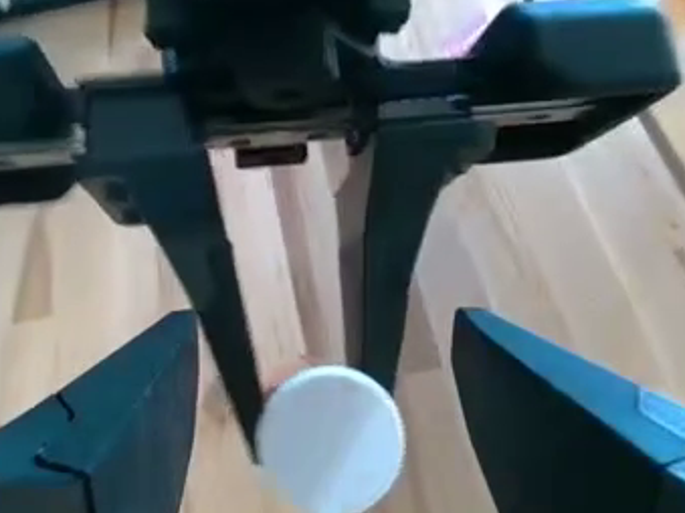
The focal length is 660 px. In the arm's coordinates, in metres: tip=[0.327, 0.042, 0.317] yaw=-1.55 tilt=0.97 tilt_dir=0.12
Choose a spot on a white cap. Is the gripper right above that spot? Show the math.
White cap: pixel (330, 427)
Going straight down, the gripper lands at: (341, 360)
Error right in the image ~ -0.003 m
Error up in the image ~ -0.010 m
Image right, in the arm's axes = (cos(yaw), sin(yaw)) = (cos(-1.55), sin(-1.55)) = (0.021, -1.000)
Image up, in the arm's axes = (-sin(yaw), cos(yaw)) = (1.000, 0.021)
Move = error right * image right + error up * image up = -0.003 * (0.021, -1.000) + (-0.010) * (1.000, 0.021) = (-0.010, 0.003) m
Target = tip + move = (0.327, 0.042) + (-0.010, 0.003) = (0.317, 0.045) m
Distance to move = sqrt((-0.010)**2 + 0.003**2) = 0.010 m
Lined up (within 0.02 m)? 0.010 < 0.02, so yes
